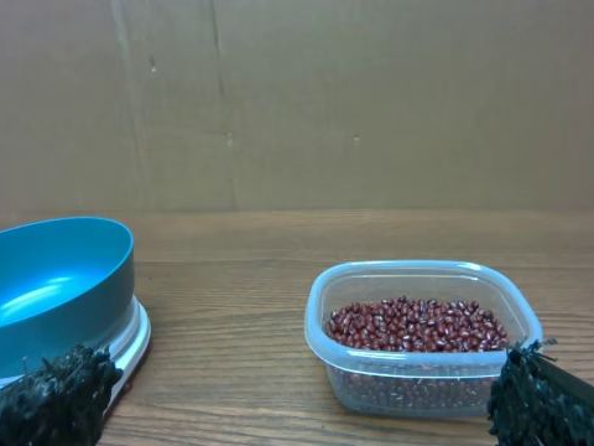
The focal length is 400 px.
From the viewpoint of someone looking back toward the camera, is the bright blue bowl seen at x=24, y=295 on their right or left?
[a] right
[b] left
[a]

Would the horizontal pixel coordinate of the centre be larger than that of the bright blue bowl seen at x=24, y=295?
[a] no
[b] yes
[b]

